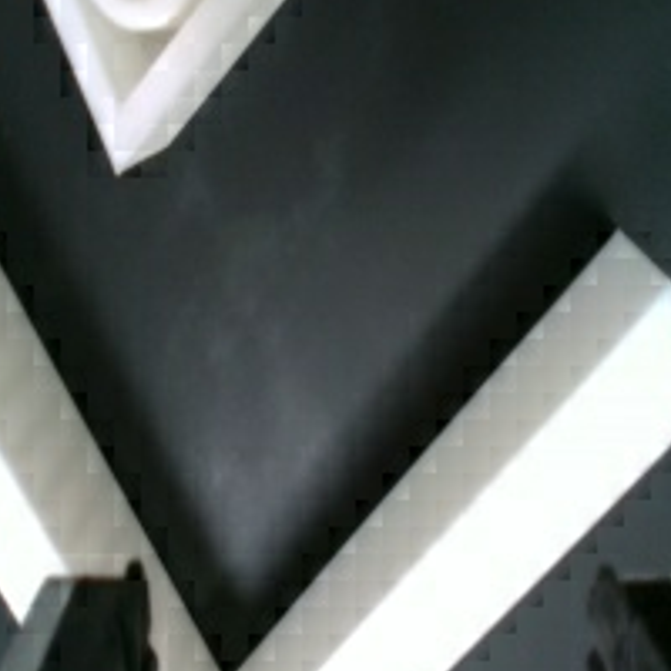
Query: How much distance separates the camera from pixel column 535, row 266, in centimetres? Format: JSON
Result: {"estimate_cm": 15.3}
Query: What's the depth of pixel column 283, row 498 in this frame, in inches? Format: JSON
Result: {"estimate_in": 6.8}
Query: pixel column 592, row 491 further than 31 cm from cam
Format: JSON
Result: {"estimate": false}
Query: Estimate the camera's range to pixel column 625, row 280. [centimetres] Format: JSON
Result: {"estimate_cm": 13.2}
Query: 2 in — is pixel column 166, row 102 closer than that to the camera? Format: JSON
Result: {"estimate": false}
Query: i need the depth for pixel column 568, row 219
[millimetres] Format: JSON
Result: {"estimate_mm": 150}
